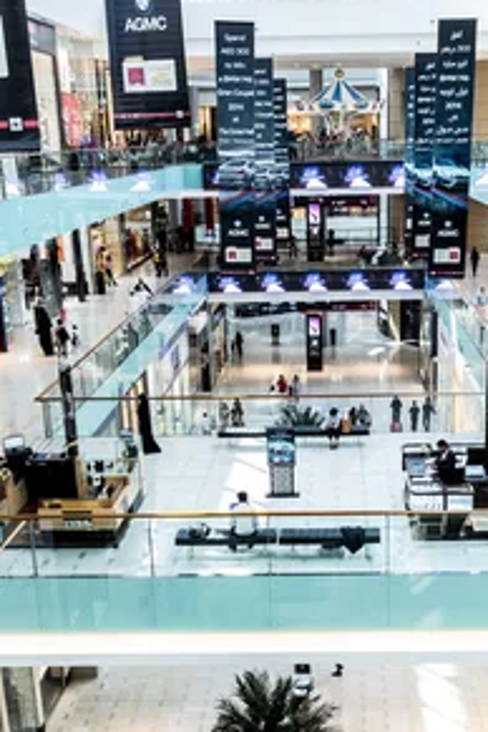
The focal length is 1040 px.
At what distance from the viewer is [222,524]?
11.8 m

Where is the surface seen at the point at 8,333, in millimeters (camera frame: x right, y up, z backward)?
(-6642, 868, -30338)

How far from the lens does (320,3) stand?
142ft

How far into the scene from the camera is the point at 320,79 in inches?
2139

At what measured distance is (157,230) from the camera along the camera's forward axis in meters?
49.5

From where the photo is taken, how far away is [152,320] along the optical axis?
27310mm

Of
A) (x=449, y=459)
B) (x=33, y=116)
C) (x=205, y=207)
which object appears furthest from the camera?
(x=205, y=207)

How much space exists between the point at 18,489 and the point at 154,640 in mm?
3854

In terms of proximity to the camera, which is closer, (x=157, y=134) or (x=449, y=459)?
(x=449, y=459)

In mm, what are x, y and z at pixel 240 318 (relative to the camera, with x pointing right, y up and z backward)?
(-135, 2066, -46831)

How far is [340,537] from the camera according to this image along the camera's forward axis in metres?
11.5

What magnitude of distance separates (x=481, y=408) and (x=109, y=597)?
10638mm

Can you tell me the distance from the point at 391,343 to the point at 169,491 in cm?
2669

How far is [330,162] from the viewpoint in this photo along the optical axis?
38769 millimetres

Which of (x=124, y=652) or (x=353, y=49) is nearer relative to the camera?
(x=124, y=652)

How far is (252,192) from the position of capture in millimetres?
31411

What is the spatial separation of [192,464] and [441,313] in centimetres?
1629

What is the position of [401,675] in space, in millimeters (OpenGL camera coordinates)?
(2648, -5225, -17022)

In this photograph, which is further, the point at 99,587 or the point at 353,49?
the point at 353,49

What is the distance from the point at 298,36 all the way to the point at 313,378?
622 inches

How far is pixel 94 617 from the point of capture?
11.7m

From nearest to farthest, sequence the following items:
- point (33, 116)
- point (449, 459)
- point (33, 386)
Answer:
point (33, 116), point (449, 459), point (33, 386)

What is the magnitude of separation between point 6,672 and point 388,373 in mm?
24319
